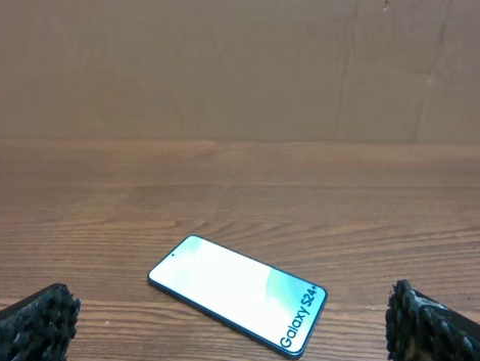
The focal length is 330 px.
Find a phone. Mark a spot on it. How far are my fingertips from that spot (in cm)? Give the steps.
Where the fingertips would meet: pixel (232, 302), depth: about 9.5 cm
Phone: pixel (253, 297), depth: about 29.6 cm
Forward = object depth - fingertip depth = 29.6 - 9.5 = 20.1 cm
Right of the fingertips: about 1.7 cm
Down from the fingertips: about 6.6 cm
Total distance = sqrt(forward^2 + right^2 + down^2) = sqrt(20.1^2 + 1.7^2 + 6.6^2) = 21.2 cm
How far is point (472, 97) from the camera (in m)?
0.576
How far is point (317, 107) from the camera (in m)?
0.592
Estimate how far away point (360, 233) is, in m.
0.386
